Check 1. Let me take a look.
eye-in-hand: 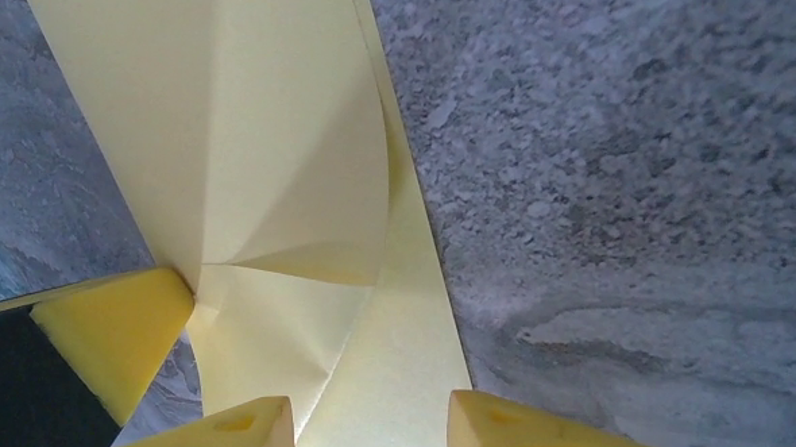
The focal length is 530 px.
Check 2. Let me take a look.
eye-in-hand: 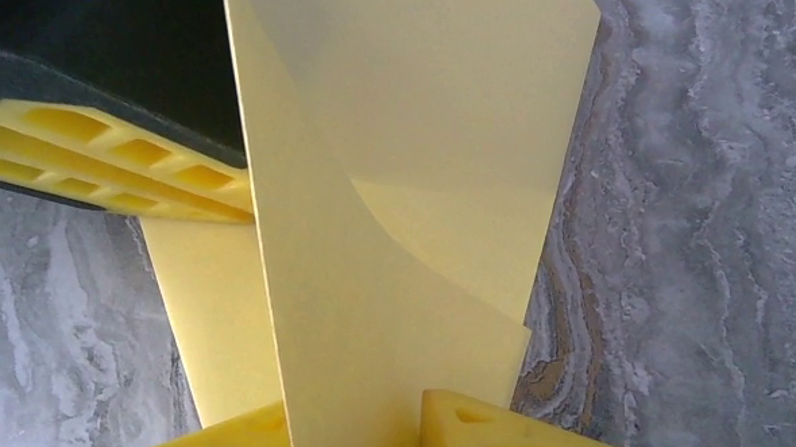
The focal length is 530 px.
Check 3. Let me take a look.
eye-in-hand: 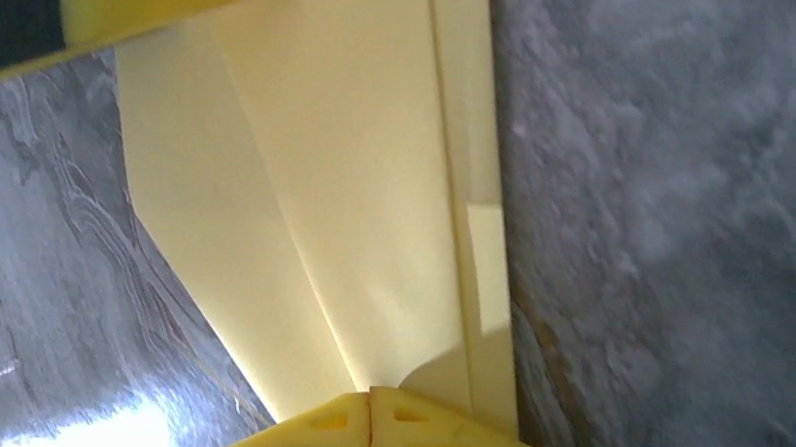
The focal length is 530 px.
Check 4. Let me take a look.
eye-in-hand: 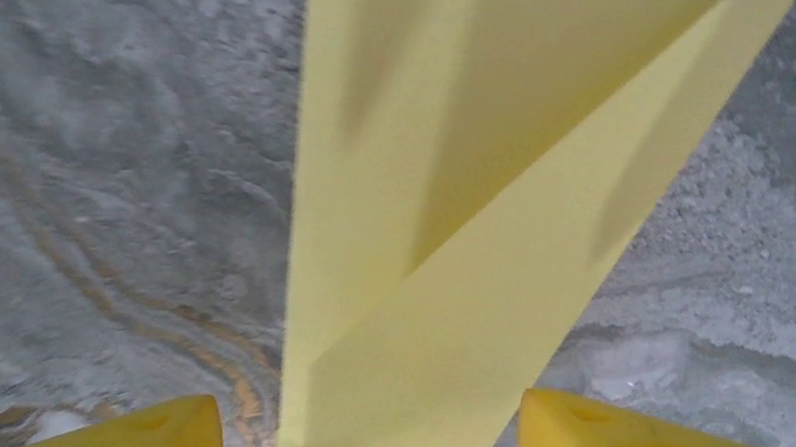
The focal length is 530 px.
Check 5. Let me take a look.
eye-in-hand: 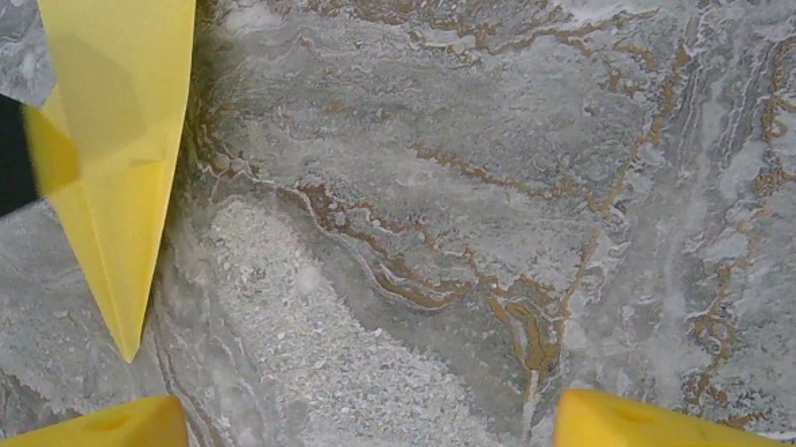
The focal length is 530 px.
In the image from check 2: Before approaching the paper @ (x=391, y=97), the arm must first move 0.5 centimetres to the right and 4.7 centimetres up.
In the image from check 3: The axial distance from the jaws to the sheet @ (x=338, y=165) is 1.6 centimetres.
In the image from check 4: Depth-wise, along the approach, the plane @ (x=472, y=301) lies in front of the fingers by 2.7 centimetres.
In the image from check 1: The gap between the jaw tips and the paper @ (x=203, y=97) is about 7.5 centimetres.
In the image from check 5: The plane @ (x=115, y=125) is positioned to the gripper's left.
